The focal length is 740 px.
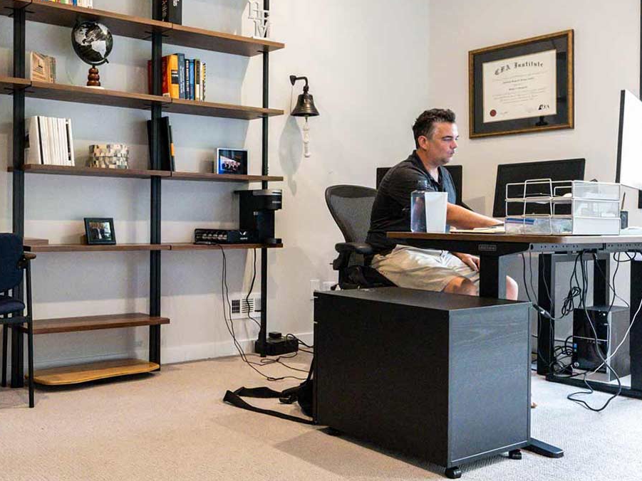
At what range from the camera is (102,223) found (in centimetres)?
381

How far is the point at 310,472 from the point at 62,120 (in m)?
2.11

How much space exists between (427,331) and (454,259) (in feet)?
3.97

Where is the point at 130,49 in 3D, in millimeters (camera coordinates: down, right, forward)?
(-1077, -1070, 4012)

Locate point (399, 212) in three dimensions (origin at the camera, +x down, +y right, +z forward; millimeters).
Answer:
(-133, 340, 3492)

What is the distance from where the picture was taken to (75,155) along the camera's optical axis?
3.80 meters

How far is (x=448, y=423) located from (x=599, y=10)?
333 cm

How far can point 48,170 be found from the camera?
11.3 ft

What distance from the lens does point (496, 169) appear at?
209 inches

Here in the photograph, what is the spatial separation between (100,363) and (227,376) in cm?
68

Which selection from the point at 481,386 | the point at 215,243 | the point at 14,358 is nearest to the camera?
the point at 481,386

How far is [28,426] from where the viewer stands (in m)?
2.86

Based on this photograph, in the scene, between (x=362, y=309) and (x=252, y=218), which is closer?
(x=362, y=309)

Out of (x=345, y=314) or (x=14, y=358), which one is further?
(x=14, y=358)

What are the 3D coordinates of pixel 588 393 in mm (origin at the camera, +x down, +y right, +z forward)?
(735, 1264, 3931)

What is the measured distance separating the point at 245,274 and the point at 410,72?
6.90 feet

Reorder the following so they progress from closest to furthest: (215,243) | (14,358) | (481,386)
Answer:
(481,386)
(14,358)
(215,243)

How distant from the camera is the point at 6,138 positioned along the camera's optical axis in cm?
354

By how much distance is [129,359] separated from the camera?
4009 millimetres

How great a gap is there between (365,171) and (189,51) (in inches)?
62.7

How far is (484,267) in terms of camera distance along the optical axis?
297cm

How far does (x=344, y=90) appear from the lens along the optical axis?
518 centimetres

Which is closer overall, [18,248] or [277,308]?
[18,248]
